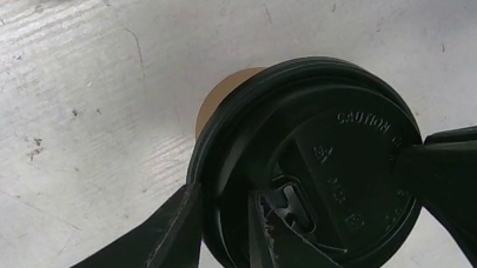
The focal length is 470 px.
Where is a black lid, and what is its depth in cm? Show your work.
Location: (310, 134)
Edge pixels: (188, 172), (392, 165)
Apparent size = sqrt((392 - 188)^2 + (172 - 165)^2) = 204 px
True size ≈ 7.0 cm
Depth = focal length * true size / apparent size = 470 * 7.0 / 204 = 16.1 cm
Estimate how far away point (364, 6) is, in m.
0.25
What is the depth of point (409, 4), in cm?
25.2
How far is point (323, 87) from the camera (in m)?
0.14
